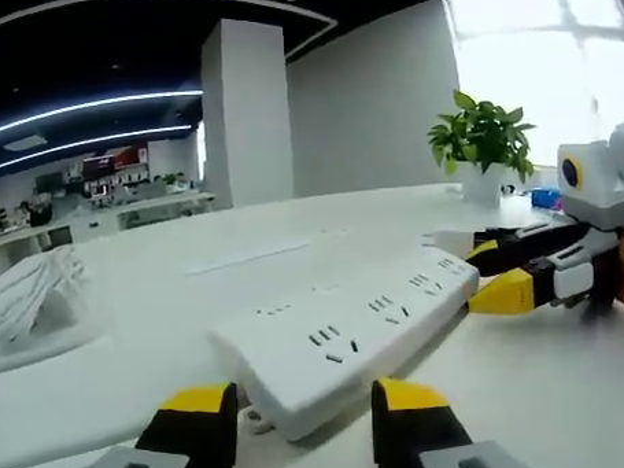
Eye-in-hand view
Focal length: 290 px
Q: What's the camera depth reading for point 424,409? Roughly is fine.
A: Roughly 77 millimeters.
Q: Compute the depth of point 270,74 in camera coordinates. Roughly is fine.
A: 2750 millimeters or so.
Q: From where this photo was taken, how far away is point 483,416? Roughly is fine.
A: Close to 97 millimeters.
